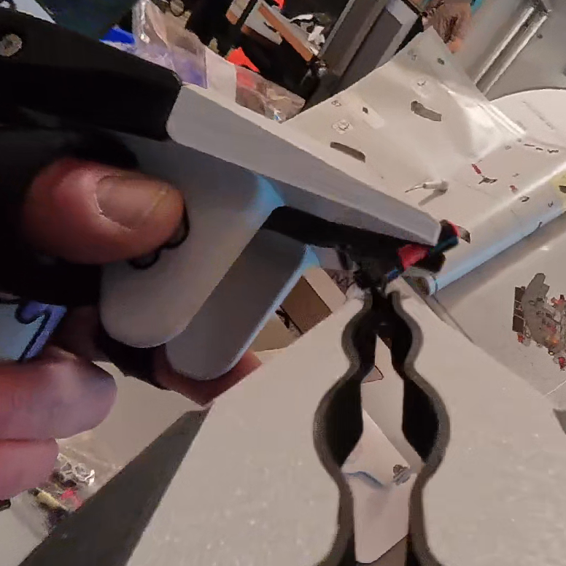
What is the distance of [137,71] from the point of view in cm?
14.3

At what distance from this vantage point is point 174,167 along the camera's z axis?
148 millimetres

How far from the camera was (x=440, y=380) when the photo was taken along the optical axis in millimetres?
97

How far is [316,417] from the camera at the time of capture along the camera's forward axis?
0.300ft

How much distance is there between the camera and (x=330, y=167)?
13.6cm

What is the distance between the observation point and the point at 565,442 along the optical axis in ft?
0.26

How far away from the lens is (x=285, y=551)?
0.07m

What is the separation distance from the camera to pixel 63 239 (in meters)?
0.14

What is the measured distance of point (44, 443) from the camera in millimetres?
173
